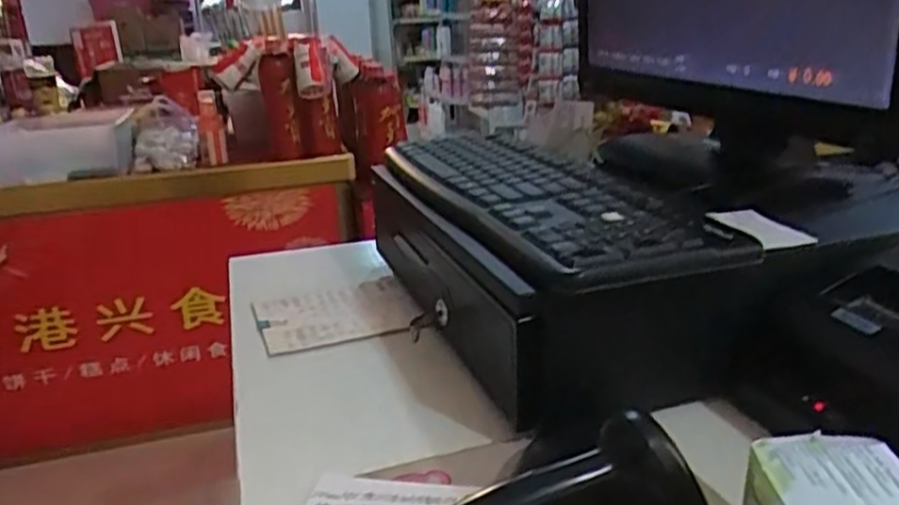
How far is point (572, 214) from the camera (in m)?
0.59
